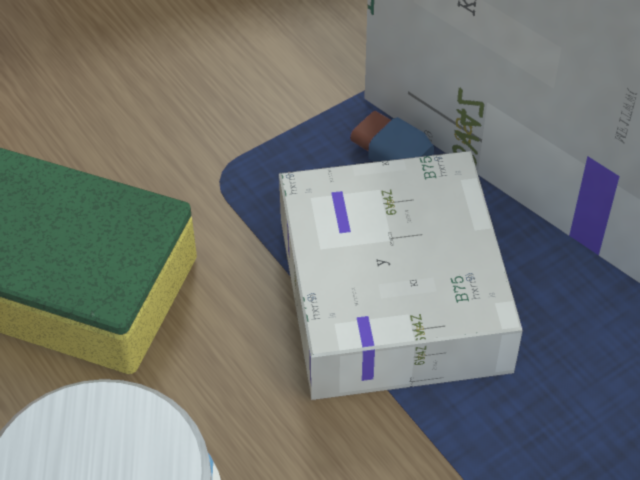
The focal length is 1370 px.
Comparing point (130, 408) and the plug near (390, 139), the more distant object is the plug near (390, 139).
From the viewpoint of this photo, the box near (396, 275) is 45.8 cm away.
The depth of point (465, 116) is 50.3 cm.
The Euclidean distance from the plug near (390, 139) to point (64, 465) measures 22.3 cm.
